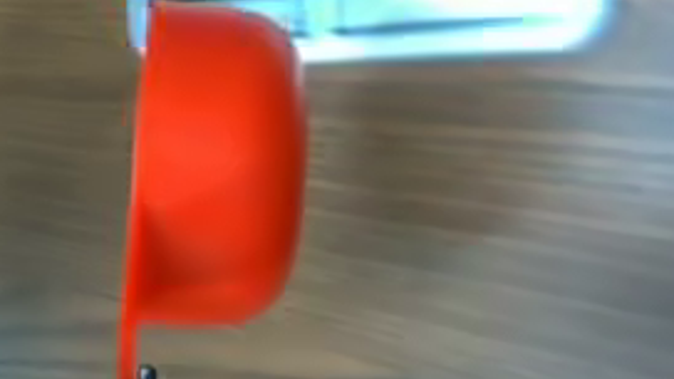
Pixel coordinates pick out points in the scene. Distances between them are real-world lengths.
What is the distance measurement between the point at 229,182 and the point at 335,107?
0.452 ft

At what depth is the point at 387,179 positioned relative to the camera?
0.846ft

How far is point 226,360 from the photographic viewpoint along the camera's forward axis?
292 mm

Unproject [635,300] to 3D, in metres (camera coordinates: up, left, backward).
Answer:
(-0.029, -0.075, -0.229)

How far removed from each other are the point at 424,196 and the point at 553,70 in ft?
0.166

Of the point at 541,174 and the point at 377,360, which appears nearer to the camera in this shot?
the point at 541,174

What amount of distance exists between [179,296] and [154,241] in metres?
0.011

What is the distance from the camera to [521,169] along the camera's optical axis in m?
0.239

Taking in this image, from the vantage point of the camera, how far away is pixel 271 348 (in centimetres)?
28.3

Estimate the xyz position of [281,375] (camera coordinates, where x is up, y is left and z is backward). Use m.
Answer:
(-0.064, 0.020, -0.282)

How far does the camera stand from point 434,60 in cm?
24.8

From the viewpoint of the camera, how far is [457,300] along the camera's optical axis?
9.88 inches

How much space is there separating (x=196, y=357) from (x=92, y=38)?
134 millimetres

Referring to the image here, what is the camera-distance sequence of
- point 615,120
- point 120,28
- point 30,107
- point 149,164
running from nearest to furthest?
point 149,164 → point 615,120 → point 120,28 → point 30,107

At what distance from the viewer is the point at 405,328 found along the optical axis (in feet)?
0.850

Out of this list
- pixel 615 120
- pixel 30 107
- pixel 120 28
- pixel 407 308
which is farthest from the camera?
pixel 30 107

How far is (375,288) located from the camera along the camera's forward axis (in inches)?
10.36

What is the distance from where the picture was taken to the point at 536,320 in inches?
9.47

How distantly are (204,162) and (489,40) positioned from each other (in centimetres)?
12.1

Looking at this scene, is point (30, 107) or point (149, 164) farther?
point (30, 107)

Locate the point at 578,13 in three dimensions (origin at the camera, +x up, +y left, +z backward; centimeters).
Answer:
(4.4, -5.8, -21.5)

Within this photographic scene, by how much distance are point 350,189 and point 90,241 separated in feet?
0.397

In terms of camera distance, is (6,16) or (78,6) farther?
(6,16)
